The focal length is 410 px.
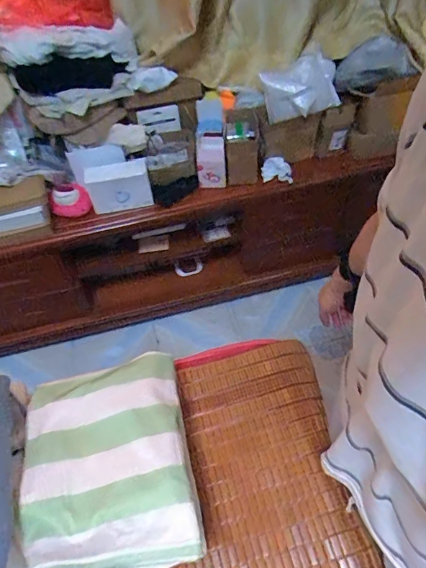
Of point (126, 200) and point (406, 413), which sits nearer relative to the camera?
point (406, 413)

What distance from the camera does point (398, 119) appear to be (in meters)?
1.124

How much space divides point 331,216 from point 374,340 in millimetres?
992

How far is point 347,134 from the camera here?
3.726ft

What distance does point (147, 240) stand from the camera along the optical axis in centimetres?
130.4

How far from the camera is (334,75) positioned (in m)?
1.093

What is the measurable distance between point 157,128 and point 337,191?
55.2cm

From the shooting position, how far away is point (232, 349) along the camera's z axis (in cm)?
90.7

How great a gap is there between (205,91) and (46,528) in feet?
3.406

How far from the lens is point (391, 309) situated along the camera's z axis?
32.3 centimetres

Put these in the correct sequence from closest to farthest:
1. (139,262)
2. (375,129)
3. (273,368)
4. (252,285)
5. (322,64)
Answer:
(273,368) < (322,64) < (375,129) < (139,262) < (252,285)

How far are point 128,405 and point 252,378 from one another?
10.69 inches

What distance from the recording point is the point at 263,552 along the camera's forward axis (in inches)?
27.16

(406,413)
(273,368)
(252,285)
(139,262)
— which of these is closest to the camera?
(406,413)

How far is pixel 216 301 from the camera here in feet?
5.182

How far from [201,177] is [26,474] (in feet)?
2.642

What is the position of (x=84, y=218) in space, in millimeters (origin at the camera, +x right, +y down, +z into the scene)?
(-346, -177, 1116)

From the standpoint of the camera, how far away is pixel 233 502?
732 mm

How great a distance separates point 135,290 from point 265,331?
49.1cm

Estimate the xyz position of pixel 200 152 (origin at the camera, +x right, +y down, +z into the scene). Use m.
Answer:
(-0.034, -0.354, 1.112)

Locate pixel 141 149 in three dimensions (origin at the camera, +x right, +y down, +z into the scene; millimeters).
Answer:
(-187, -350, 1080)

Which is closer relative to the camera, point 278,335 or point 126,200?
point 126,200
